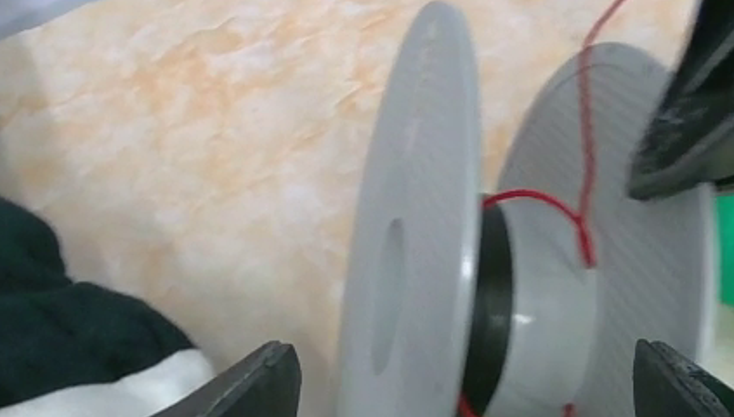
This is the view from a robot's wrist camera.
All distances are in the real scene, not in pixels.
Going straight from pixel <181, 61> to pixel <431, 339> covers 37.1 centimeters.
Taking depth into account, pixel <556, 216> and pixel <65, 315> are 19.3 centimeters apart.
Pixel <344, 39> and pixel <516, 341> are 31.7 centimeters apart.
